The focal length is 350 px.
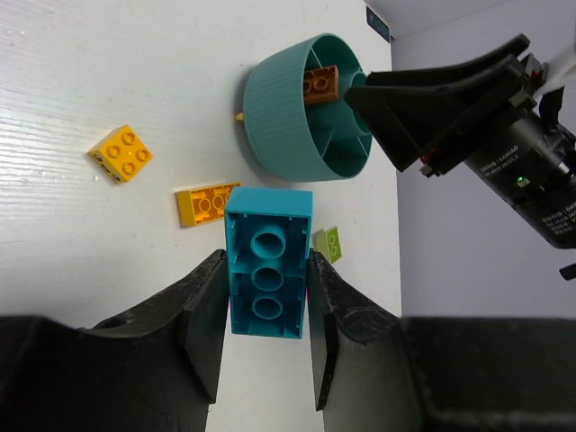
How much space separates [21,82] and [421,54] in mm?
749

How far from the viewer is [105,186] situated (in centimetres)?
27.3

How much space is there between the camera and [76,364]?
4.5 cm

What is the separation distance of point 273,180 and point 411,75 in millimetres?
194

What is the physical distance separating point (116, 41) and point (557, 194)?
350mm

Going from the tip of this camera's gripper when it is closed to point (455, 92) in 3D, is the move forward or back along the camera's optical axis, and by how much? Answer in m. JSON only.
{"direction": "forward", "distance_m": 0.081}

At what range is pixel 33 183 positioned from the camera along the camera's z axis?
0.771ft

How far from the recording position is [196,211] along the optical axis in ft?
1.053

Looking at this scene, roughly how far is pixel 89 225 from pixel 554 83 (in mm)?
332

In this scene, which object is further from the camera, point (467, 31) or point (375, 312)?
point (467, 31)

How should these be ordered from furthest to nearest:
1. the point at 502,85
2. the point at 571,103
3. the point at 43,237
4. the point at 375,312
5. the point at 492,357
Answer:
the point at 571,103, the point at 43,237, the point at 502,85, the point at 375,312, the point at 492,357

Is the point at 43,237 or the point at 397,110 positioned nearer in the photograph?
the point at 43,237

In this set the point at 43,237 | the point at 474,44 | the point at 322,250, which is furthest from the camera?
the point at 474,44

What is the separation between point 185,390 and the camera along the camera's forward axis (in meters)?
0.081

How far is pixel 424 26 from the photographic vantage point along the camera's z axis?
0.728m

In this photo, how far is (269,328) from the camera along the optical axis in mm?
151

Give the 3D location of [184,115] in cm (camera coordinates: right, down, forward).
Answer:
(-9.1, -9.7, 33.0)

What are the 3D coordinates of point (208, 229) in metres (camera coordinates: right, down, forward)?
(-0.072, 0.010, 0.350)

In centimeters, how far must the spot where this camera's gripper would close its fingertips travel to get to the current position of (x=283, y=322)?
2.8

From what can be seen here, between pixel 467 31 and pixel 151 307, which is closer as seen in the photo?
pixel 151 307

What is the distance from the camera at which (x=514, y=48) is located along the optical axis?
0.824 feet

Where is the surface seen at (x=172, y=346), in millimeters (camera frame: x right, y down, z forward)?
(-22, 26, 72)

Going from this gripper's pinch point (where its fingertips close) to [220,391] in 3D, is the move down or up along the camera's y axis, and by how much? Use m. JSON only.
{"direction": "down", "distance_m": 0.158}

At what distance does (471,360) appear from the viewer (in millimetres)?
31

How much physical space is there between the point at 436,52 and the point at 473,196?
311 millimetres

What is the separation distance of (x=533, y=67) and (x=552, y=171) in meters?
0.071

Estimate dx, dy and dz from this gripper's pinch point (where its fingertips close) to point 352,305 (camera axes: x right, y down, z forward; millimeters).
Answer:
(23, 5, -62)
